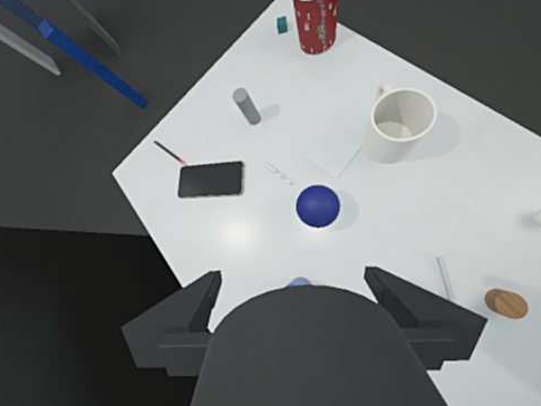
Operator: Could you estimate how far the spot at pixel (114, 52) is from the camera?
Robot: approximately 178.0 centimeters
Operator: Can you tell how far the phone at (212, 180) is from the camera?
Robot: approximately 43.6 centimeters
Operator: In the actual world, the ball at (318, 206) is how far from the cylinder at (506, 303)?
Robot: approximately 26.4 centimeters
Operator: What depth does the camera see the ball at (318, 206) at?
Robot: approximately 30.3 centimeters
